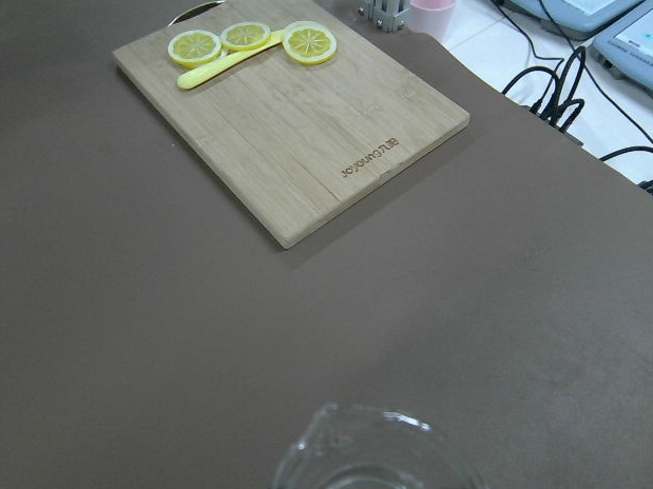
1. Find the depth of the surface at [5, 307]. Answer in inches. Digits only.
15.9
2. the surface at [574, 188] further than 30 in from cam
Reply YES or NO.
NO
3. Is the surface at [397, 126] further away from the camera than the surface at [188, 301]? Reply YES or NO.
YES
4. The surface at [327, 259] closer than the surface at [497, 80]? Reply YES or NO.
YES
